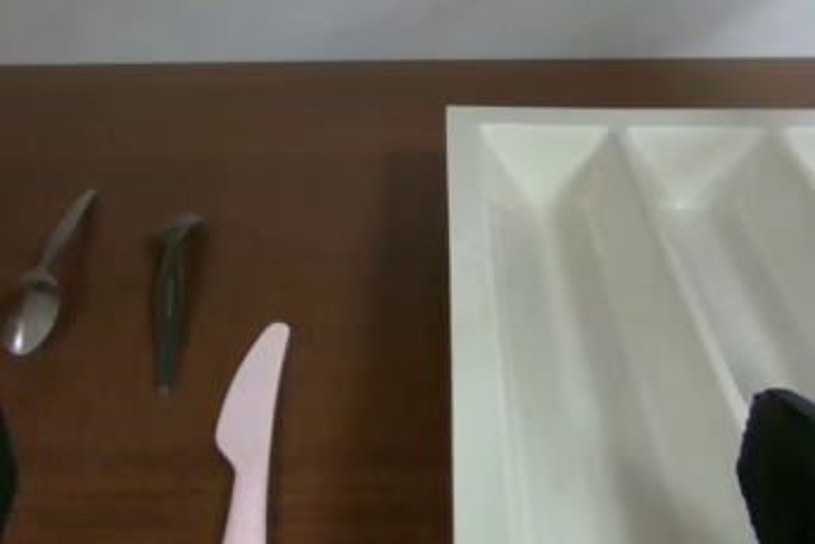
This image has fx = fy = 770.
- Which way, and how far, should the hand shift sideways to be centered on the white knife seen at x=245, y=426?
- About 5.4 cm left.
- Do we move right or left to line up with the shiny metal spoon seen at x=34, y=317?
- Confirmed: left.
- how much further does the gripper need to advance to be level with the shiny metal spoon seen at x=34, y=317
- About 21.5 cm.
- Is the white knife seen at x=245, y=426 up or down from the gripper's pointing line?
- Move down.
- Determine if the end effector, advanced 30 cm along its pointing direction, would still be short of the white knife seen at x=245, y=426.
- no
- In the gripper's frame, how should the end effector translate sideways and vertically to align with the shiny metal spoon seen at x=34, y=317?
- It's 16.0 cm left and 14.7 cm down.
